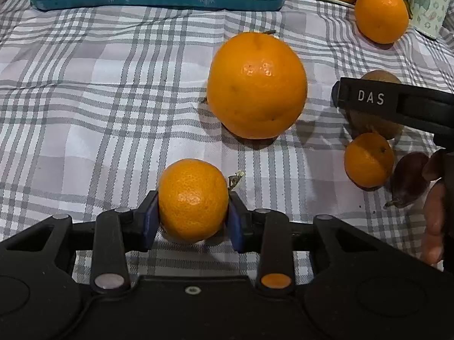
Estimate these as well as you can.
Prompt: Toward the checked cloth at (x=40, y=97) in the image: is the small mandarin moved up or down?
Response: Up.

Prompt: Centring the dark purple fruit at (x=410, y=175) horizontally in the frame: does it need to travel right or left?
Response: Left.

Prompt: To land on the dark purple fruit at (x=410, y=175), should the checked cloth at (x=40, y=97) move up or down on screen?
Response: Down.

Prompt: When the checked cloth at (x=40, y=97) is moved over to the small mandarin, does it end up farther from the camera or closer to it?
Response: Closer.

